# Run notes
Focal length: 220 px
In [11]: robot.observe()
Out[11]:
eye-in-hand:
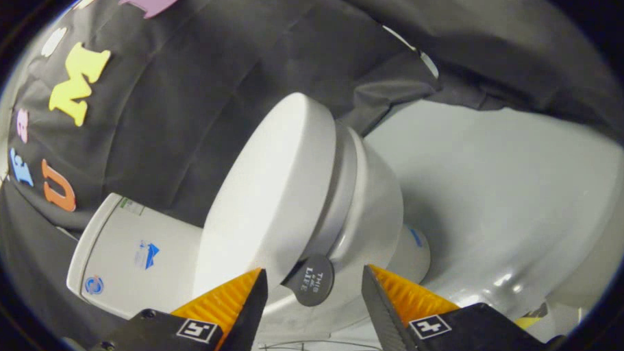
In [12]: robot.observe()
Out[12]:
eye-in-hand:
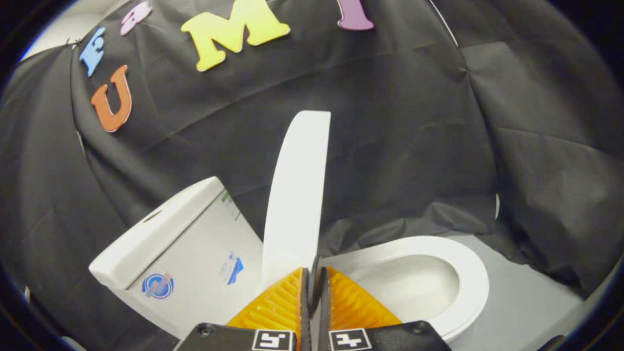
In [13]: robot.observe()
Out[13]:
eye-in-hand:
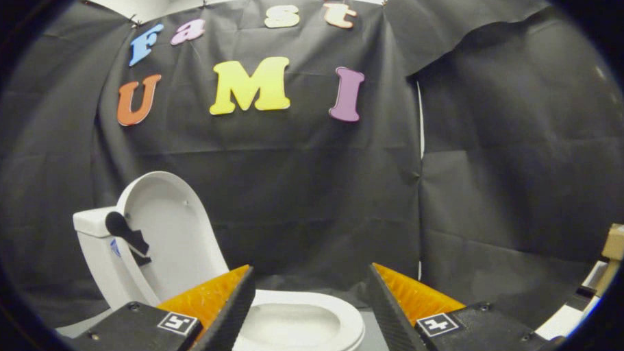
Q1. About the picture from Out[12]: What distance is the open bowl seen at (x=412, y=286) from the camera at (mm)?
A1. 434

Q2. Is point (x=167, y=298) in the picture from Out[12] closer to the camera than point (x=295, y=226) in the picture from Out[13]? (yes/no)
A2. Yes.

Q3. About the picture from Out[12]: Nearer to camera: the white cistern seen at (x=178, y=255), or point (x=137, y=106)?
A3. white cistern seen at (x=178, y=255)

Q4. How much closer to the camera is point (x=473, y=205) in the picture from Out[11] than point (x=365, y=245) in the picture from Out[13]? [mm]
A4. 680

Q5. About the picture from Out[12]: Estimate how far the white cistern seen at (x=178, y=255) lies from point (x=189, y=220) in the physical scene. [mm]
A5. 83

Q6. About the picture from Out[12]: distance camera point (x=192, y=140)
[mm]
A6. 878

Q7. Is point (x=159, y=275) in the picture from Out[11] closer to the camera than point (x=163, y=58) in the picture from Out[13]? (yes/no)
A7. Yes.

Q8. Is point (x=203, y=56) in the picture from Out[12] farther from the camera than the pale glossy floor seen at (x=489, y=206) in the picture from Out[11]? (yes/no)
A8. Yes.

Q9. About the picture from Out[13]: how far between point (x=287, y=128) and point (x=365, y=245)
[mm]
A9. 810

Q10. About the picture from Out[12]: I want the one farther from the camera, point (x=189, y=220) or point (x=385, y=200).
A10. point (x=385, y=200)

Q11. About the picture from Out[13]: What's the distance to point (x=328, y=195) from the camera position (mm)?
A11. 1095

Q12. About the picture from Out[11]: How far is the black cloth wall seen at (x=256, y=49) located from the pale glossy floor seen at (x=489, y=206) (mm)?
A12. 997

